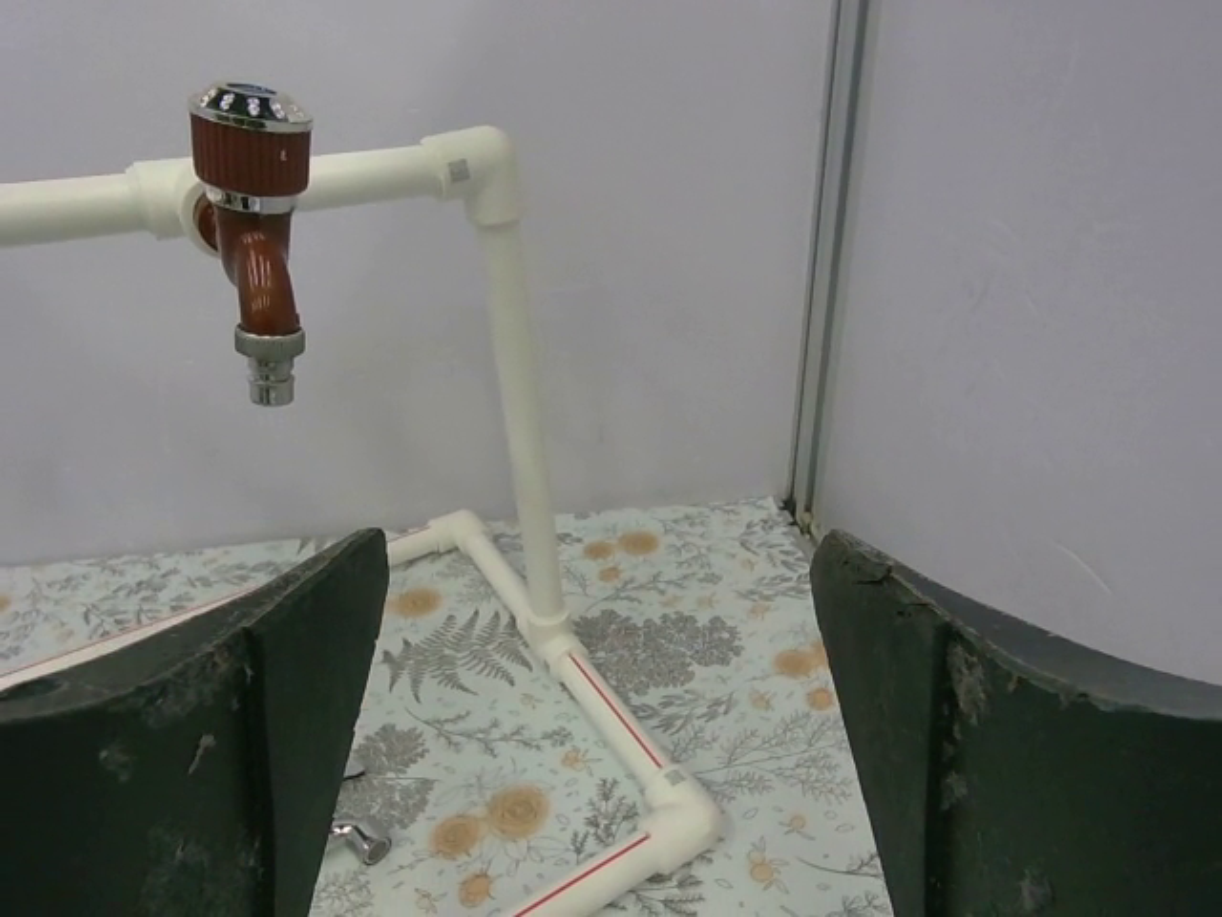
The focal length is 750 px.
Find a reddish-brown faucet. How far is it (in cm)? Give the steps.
Location: (249, 128)
Edges: (251, 85), (251, 396)
Size in pixels = 396 - 85 = 311 px
Real size ~ 10.5 cm
Distance = focal length * real size / size in pixels = 750 * 10.5 / 311 = 25.3 cm
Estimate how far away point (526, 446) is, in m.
0.489
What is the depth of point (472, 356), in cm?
70.4
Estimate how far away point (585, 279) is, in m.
0.685
